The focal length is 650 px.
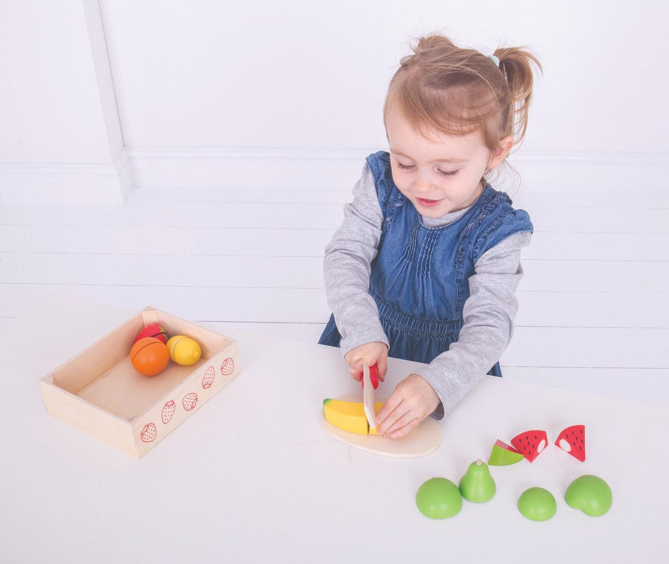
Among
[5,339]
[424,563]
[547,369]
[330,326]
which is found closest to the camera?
[424,563]

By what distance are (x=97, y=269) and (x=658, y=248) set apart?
1903 millimetres

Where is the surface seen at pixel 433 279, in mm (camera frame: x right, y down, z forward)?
(175, -5, 1147)

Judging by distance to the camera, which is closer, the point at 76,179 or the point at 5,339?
the point at 5,339

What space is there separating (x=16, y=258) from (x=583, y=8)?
2.13m

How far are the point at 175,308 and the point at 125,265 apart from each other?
0.32 meters

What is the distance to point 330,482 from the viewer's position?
2.35 ft

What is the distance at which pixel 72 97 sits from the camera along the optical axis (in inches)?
92.3

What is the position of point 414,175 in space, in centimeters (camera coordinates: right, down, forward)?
(12, -16, 97)

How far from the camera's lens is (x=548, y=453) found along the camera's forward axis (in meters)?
0.77

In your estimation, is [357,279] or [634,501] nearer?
[634,501]

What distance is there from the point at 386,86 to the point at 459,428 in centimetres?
184

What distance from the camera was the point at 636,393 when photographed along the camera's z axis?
165 cm

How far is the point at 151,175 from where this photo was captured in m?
2.64

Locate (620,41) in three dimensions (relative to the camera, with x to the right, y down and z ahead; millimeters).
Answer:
(1040, -875, 2355)

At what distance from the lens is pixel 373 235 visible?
1180 mm

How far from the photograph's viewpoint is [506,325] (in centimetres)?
96

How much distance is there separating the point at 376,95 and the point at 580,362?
4.09 ft

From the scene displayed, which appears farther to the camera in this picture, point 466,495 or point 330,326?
point 330,326

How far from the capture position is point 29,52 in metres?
2.26

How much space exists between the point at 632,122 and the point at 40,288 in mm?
2226

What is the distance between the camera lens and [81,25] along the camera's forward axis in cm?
221

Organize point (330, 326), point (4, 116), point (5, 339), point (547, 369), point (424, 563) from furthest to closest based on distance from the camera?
point (4, 116) > point (547, 369) > point (330, 326) > point (5, 339) > point (424, 563)
